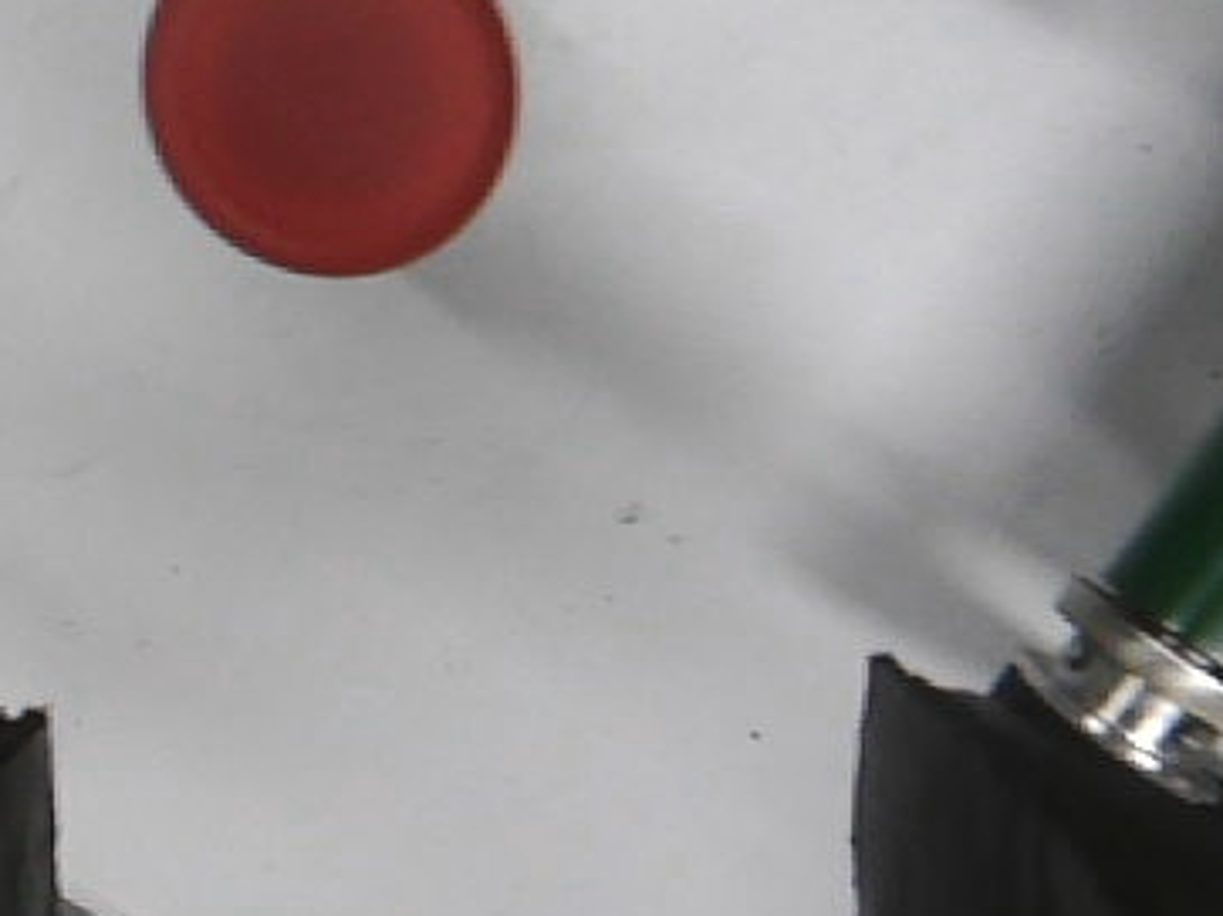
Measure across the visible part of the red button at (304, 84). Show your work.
True size ≈ 3.7 cm
Edges: (146, 84), (515, 84)
Apparent size = 515 − 146 = 369 px
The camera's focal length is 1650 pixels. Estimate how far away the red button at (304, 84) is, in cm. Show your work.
Distance from the camera = focal length × true size / apparent size = 1650 × 3.7 / 369 = 16.5 cm
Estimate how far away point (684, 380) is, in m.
0.25
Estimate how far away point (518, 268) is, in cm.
24.8
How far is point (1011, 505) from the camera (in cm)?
26.0
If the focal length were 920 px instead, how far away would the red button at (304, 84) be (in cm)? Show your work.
Distance from the camera = focal length × true size / apparent size = 920 × 3.7 / 369 = 9.2 cm
